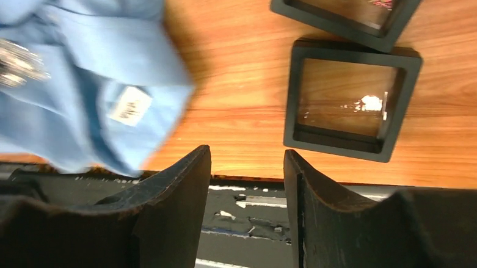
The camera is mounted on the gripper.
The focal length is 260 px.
### Determine if the white label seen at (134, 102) sits right or left of the black square plastic display case seen at (311, 138) in the picture.
Left

### Hey, the gripper's getting a bit close to the light blue cotton shirt seen at (83, 19) — which way should it scoot sideways to back off?
Right

### Is the white label down or up from the light blue cotton shirt seen at (83, 19), going by the image?
Down

